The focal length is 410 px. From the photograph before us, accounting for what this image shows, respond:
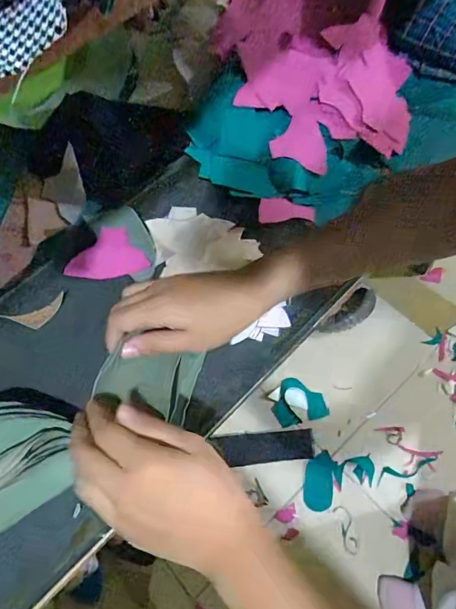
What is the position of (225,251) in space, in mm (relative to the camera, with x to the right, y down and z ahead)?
(-2, -50, 399)

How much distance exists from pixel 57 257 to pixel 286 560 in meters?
0.359

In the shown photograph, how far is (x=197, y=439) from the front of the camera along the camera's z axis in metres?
0.255

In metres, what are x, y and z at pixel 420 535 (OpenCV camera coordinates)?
(0.396, 0.474, 0.796)

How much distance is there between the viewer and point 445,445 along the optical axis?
89.0 centimetres

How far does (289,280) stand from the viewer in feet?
1.017

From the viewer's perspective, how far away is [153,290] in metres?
0.315

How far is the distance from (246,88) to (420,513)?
84.7 centimetres

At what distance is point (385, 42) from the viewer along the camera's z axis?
521 millimetres

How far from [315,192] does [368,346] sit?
25.31 inches

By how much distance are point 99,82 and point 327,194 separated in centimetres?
32.4

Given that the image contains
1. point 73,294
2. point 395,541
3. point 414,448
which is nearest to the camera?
point 73,294

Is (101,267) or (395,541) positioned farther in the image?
(395,541)

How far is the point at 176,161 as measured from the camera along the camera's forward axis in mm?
473

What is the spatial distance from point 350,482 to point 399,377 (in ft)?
0.925

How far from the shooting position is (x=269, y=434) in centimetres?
92.3

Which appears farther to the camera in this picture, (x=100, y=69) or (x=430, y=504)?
(x=430, y=504)

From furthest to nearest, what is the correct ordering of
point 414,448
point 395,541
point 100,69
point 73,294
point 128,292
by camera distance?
point 414,448
point 395,541
point 100,69
point 73,294
point 128,292

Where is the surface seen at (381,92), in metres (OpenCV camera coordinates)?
(0.182, -0.249, 0.506)

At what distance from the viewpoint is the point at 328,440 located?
91.7 cm

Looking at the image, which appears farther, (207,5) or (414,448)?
(414,448)

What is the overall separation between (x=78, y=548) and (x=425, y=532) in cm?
77.3

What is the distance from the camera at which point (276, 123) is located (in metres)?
0.492
